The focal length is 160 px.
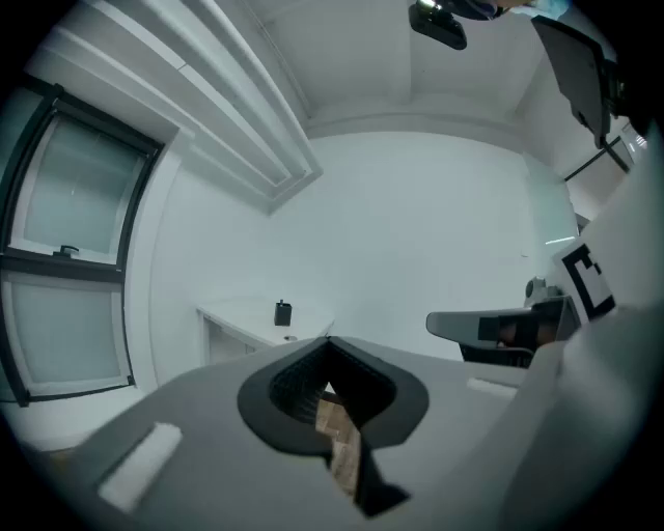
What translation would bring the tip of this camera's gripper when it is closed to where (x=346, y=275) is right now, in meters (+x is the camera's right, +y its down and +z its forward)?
(0.105, 0.036, 1.123)

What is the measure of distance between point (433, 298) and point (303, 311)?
3.366ft

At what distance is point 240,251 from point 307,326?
0.853m

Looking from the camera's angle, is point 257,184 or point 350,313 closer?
point 350,313

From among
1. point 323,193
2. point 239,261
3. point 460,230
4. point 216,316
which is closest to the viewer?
point 216,316

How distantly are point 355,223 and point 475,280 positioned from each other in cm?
106.1

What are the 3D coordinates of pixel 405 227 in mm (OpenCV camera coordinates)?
(574, -286, 1144)

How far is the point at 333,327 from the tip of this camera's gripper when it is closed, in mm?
1187

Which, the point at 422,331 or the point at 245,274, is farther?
the point at 245,274

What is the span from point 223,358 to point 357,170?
80.31 inches

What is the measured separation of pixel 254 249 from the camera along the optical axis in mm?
1381

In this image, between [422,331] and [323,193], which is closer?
[422,331]

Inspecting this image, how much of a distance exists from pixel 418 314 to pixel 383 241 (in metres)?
0.621

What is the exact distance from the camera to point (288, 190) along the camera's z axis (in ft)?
4.925

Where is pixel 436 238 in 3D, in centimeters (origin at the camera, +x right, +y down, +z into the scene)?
(80.3, -20.1, 106.7)

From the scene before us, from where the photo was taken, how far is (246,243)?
1.281 meters

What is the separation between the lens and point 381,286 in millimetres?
1145

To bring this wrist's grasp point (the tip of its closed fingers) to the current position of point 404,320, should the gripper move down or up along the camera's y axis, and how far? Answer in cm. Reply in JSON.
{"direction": "down", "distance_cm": 37.1}

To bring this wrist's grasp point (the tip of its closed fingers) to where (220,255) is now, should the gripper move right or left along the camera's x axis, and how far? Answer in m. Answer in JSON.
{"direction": "left", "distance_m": 0.851}

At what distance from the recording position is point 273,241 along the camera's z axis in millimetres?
1472

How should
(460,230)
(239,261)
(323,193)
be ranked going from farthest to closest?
1. (323,193)
2. (239,261)
3. (460,230)

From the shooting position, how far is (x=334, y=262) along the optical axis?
1.271 m

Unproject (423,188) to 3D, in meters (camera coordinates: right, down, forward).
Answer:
(0.774, -0.640, 1.132)

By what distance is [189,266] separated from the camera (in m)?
0.814

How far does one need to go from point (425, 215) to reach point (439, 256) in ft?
1.133

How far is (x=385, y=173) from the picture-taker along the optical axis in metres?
1.238

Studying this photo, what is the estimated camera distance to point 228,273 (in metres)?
1.127
